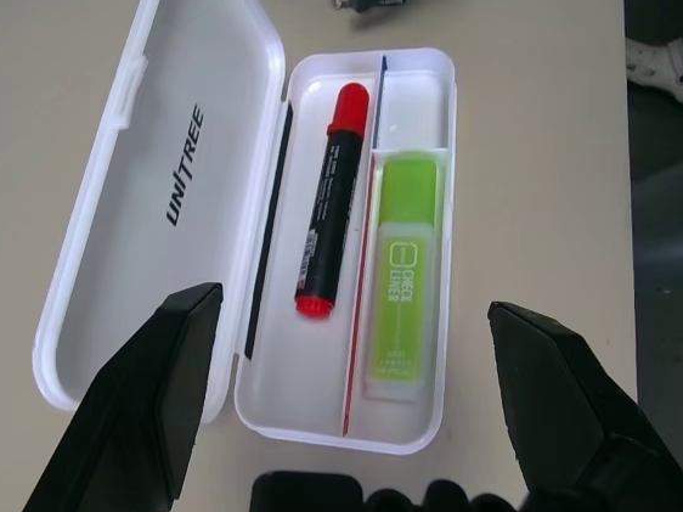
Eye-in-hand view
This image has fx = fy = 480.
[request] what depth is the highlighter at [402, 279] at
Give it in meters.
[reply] Approximately 0.209m
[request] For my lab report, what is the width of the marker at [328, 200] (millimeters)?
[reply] Approximately 17mm
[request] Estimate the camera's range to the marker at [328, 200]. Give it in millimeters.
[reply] Approximately 226mm
